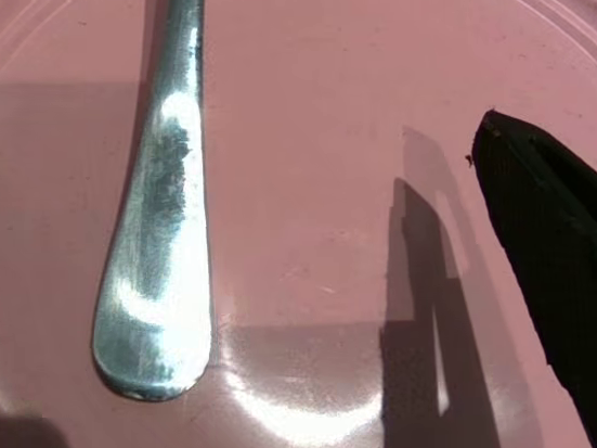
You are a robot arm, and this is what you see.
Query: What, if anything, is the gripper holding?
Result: Nothing visible
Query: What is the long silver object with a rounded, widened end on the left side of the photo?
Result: It appears to be the handle of a metal eating utensil.
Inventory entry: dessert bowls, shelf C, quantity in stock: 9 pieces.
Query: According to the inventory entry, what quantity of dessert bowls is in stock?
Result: The quantity in stock is 9 pieces.
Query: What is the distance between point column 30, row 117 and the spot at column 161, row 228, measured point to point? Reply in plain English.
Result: Roughly 4 cm in a straight line.
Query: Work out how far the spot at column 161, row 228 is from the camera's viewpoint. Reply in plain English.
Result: Approximately 13 cm.
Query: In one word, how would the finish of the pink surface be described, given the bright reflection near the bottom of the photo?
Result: Glossy
